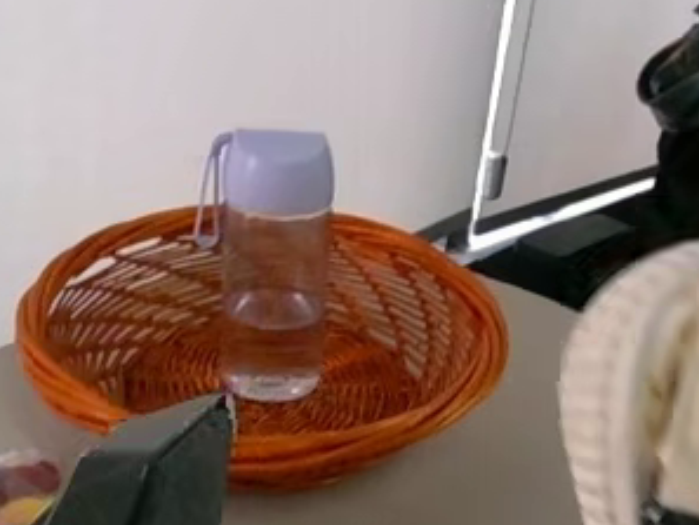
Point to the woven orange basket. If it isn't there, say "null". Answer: (363, 344)
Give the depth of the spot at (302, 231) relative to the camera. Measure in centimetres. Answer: 44.0
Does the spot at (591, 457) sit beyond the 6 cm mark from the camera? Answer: yes
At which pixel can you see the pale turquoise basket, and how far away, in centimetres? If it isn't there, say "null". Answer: null
